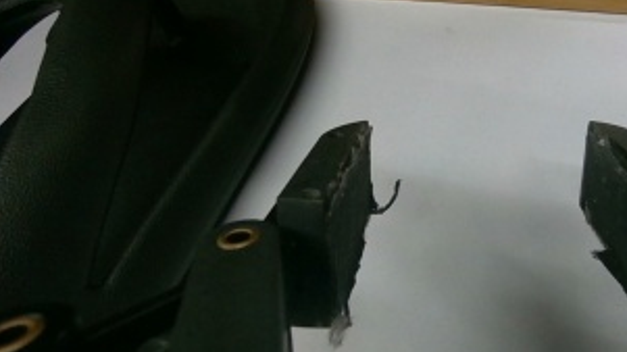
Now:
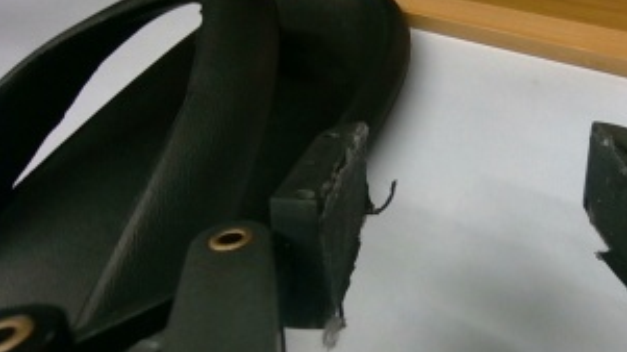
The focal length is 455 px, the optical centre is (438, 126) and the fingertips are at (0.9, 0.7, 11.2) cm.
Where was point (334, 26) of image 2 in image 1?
[236, 6]
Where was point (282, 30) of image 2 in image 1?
[174, 18]
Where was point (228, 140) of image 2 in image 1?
[82, 138]
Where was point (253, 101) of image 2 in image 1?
[113, 94]
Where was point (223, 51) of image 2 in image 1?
[74, 47]
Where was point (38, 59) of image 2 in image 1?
out of view
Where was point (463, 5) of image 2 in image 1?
out of view
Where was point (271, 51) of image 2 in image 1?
[140, 40]
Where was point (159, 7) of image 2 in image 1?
[26, 12]
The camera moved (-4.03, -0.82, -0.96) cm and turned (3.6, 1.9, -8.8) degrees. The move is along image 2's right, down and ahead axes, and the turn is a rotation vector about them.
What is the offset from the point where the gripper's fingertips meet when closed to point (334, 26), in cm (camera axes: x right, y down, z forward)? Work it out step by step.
In image 1: (236, 6)
Lens distortion: small
Without the rotation = (236, 6) rotated by (-3.6, -1.9, 8.8) degrees = (240, 4)
Parallax in x = 240 - 334 = -94 px
Pixels from centre = 240 - 438 = -198 px
Depth = (focal length × move right - pixels from centre × move ahead) / parallax = (455 × (-4.03) - (-198) × (-0.96)) / (-94) = (-1833.65 - 190.08) / (-94) = -2023.73 / (-94) = 21.5 cm
Right of the camera = (x - centre x) × depth / focal length = (334 - 438) × 21.5 / 455 = -4.9 cm
Down from the camera = (y - centre y) × depth / focal length = (26 - 126) × 21.5 / 455 = -4.7 cm
Offset = (right, down, depth) - fingertips = (-4.9, -4.7, 21.5) - (0.9, 0.7, 11.2) = (-5.8, -5.4, 10.3) cm
Between the fingers? no
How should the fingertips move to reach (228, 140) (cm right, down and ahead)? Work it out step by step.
In image 1: (82, 138)
Lens distortion: small
Without the rotation = (82, 138) rotated by (-3.6, -1.9, 8.8) degrees = (57, 110)
Parallax in x = 57 - 228 = -171 px
Pixels from centre = 57 - 438 = -381 px
Depth = (focal length × move right - pixels from centre × move ahead) / parallax = (455 × (-4.03) - (-381) × (-0.96)) / (-171) = (-1833.65 - 365.76) / (-171) = -2199.41 / (-171) = 12.9 cm
Right of the camera = (x - centre x) × depth / focal length = (228 - 438) × 12.9 / 455 = -6.0 cm
Down from the camera = (y - centre y) × depth / focal length = (140 - 126) × 12.9 / 455 = 0.4 cm
Offset = (right, down, depth) - fingertips = (-6.0, 0.4, 12.9) - (0.9, 0.7, 11.2) = (-6.9, -0.3, 1.7) cm
Between the fingers? no
